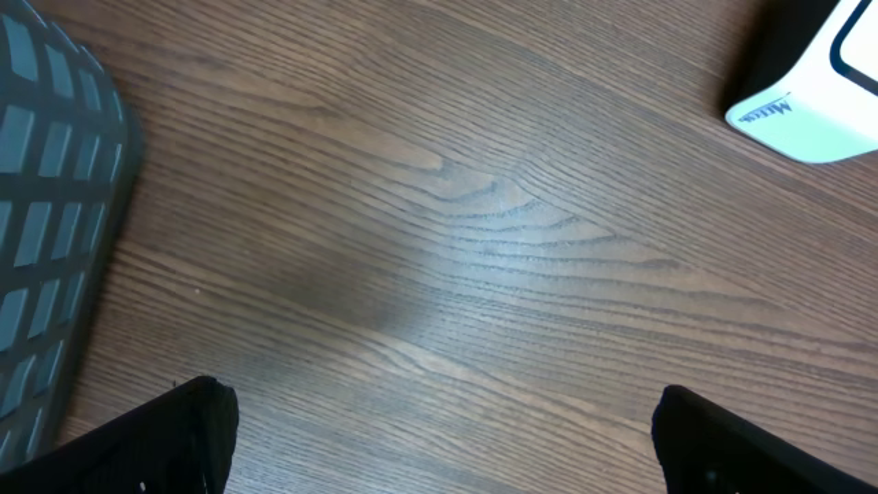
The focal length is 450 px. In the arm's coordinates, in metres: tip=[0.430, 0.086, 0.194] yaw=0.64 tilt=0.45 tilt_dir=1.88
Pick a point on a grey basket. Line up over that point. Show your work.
Grey basket: pixel (72, 146)
Where the gripper would land: (392, 289)
Error right in the picture ≈ -0.139 m
Error up in the picture ≈ 0.073 m
Picture right, in the arm's axes = (cos(yaw), sin(yaw)) = (cos(0.64), sin(0.64)) = (0.802, 0.597)
Picture up, in the arm's axes = (-sin(yaw), cos(yaw)) = (-0.597, 0.802)
Move = error right × picture right + error up × picture up = -0.139 × (0.802, 0.597) + 0.073 × (-0.597, 0.802) = (-0.155, -0.024) m
Target = tip + move = (0.430, 0.086) + (-0.155, -0.024) = (0.275, 0.062) m
Length of the move = √((-0.155)² + (-0.024)²) = 0.157 m
Already lined up (within 0.02 m)? 0.157 ≥ 0.02, so no
